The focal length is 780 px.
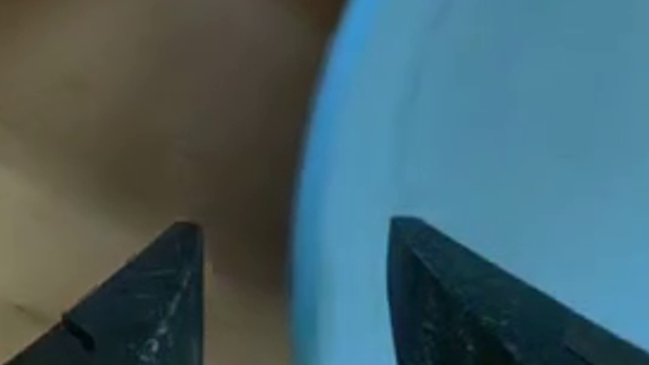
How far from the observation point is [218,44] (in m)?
0.118

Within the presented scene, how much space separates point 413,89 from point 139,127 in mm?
43

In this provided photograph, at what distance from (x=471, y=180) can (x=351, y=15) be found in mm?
47

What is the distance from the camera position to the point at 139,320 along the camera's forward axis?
7.2 cm

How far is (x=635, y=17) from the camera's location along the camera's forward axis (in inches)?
5.39

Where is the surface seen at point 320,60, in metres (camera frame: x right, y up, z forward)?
(-0.001, 0.020, 0.126)

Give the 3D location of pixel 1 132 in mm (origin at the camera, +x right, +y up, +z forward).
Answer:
(-49, 7, 111)

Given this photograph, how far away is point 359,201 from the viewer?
114 millimetres

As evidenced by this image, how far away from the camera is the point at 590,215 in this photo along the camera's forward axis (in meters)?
0.151

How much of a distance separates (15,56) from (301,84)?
45 millimetres

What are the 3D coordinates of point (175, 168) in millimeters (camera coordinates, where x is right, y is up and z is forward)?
(-24, 2, 124)

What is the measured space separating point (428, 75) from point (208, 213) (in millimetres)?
42

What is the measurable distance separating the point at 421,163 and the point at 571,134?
0.031 metres

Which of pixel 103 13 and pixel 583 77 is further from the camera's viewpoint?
pixel 583 77

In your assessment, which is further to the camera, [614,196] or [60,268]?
[614,196]

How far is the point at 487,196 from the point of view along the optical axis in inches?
5.46

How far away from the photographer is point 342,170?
107 mm

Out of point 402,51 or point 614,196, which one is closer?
point 402,51

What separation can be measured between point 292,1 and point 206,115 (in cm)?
2.3

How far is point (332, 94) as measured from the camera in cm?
10.0

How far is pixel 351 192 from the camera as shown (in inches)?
4.37
